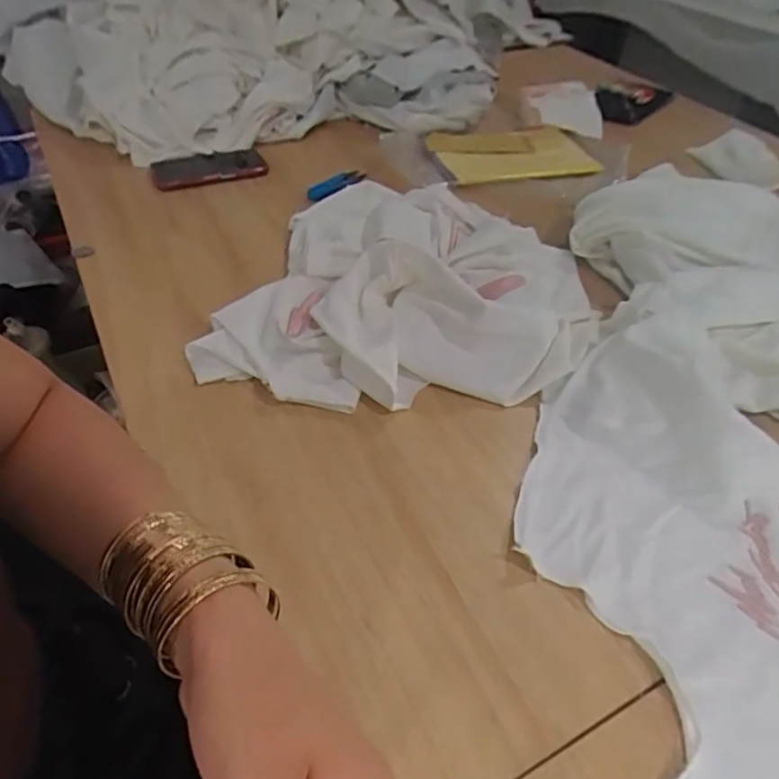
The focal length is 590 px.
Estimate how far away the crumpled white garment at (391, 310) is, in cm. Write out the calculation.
Edges: (190, 343), (595, 340)
True span ≈ 44.5 cm
Span in the image = sqrt((595 - 190)^2 + (343 - 340)^2) = 405 px
Distance from the camera = focal length * true span / span in the image = 590 * 44.5 / 405 = 64.8 cm
